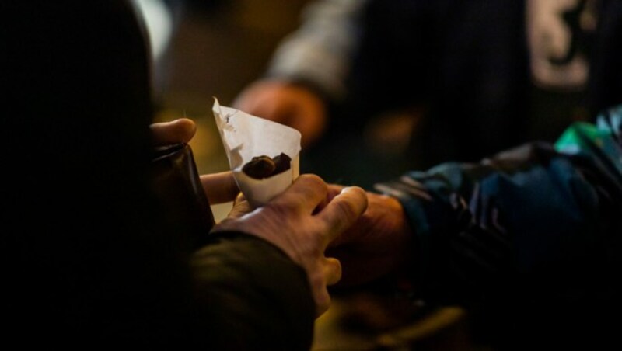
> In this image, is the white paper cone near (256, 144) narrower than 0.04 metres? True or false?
false
